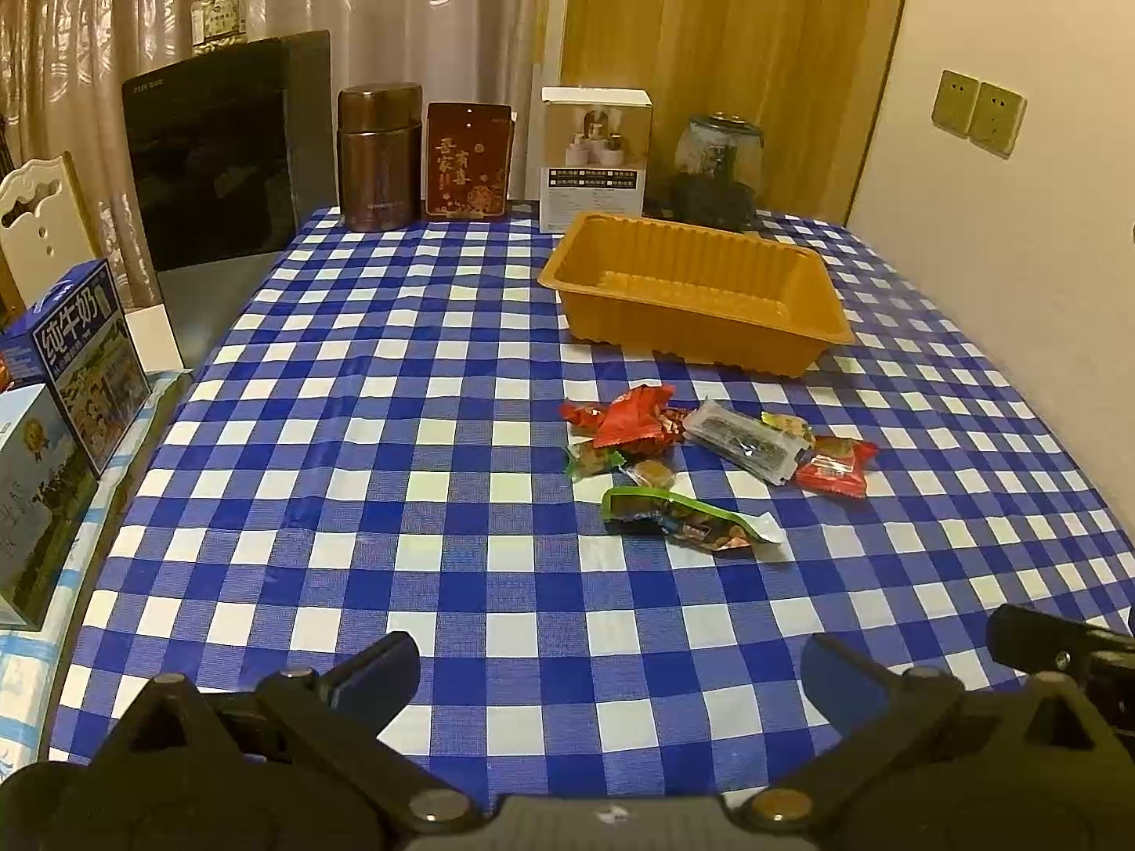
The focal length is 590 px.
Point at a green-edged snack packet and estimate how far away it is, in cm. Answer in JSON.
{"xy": [698, 524], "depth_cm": 35.0}
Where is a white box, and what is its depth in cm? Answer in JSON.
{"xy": [594, 128], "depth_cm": 60.8}
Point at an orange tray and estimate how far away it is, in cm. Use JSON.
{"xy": [711, 291], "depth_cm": 62.6}
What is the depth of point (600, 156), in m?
0.637
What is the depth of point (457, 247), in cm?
64.5
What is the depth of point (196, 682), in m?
0.248
